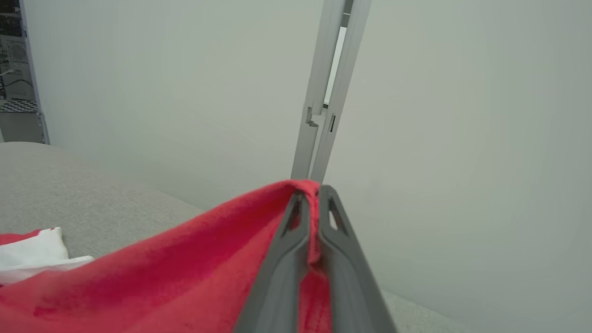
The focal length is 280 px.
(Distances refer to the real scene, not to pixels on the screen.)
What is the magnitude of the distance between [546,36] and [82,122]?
44.67 inches

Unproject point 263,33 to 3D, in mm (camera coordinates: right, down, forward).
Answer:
(-64, -267, 567)

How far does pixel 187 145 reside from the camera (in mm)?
738

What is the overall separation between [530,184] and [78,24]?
43.56 inches

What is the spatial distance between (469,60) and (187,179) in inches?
27.44

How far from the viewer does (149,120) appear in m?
0.76

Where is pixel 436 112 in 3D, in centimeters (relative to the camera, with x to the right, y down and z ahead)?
(25.0, -9.5, 49.2)

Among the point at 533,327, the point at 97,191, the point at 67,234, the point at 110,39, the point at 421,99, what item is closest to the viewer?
the point at 67,234

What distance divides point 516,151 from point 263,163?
496 mm

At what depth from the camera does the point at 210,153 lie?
2.349ft

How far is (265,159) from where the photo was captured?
0.66 m

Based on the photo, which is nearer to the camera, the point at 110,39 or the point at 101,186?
the point at 101,186

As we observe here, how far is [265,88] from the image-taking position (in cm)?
60.4

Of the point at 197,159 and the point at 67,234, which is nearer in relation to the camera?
the point at 67,234

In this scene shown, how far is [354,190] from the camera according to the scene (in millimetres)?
600

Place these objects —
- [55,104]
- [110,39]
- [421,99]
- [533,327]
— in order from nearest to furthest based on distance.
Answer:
[421,99] < [533,327] < [110,39] < [55,104]

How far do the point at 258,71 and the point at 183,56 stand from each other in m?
0.20

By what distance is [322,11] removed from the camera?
1.687 feet

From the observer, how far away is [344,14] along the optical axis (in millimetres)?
503

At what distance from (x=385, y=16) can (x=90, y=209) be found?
21.23 inches

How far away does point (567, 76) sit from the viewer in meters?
0.41

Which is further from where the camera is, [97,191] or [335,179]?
[335,179]

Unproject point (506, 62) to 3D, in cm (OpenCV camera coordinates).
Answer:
(33.4, -16.5, 43.1)
